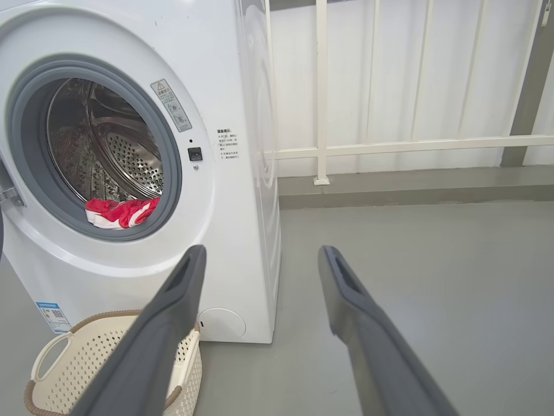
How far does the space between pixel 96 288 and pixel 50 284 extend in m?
0.112

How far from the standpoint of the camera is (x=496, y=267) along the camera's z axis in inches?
30.41

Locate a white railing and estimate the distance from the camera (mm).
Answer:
(405,145), 1102 mm

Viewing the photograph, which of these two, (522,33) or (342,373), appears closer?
(342,373)

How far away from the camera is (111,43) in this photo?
36.2 cm

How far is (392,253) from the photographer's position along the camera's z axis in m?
0.850

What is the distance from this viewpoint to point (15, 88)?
0.398 meters

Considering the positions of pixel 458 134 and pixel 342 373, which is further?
pixel 458 134

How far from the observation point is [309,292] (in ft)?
2.407

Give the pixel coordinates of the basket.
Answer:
[51, 364]

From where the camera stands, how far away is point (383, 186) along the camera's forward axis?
43.58 inches

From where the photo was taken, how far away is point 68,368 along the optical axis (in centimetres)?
48.8

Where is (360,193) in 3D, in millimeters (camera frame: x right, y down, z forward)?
(308, -54, 1077)

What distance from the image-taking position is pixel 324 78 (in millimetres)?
919

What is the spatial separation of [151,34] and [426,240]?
88.7 cm

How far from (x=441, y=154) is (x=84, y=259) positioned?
4.208 feet

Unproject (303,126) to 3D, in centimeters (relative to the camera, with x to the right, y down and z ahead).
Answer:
(9.5, -29.7, 103.7)

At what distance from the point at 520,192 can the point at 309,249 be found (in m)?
0.802

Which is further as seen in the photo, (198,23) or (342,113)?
(342,113)
